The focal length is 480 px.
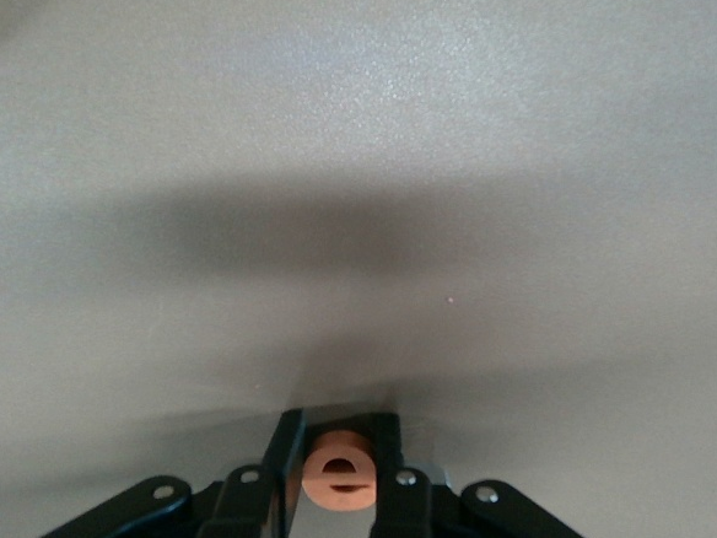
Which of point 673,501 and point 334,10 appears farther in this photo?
point 673,501

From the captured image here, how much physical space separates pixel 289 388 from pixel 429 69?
106mm

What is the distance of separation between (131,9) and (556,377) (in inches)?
6.55

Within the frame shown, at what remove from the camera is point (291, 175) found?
0.459ft

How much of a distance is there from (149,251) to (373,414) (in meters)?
0.088

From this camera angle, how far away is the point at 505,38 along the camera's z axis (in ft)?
0.425

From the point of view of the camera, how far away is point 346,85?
0.439 ft

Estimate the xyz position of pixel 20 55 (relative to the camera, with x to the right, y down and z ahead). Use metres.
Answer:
(-0.095, -0.060, 0.135)

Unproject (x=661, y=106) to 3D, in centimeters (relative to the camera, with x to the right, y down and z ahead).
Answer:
(8.6, -4.6, 13.1)

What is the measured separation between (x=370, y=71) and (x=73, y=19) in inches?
3.28

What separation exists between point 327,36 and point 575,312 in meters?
0.110

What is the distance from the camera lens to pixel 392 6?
129mm

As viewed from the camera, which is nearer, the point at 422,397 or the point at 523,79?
the point at 523,79

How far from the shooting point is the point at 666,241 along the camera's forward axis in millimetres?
140

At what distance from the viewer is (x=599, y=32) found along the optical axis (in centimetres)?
12.8

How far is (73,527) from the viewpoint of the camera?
0.100 m

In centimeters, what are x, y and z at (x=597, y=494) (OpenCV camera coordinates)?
(8.2, 7.8, 16.0)

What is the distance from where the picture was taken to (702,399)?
0.494 ft

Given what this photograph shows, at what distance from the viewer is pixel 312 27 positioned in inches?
5.16

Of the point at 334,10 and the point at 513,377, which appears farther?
the point at 513,377

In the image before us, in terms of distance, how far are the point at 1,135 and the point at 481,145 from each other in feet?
0.457
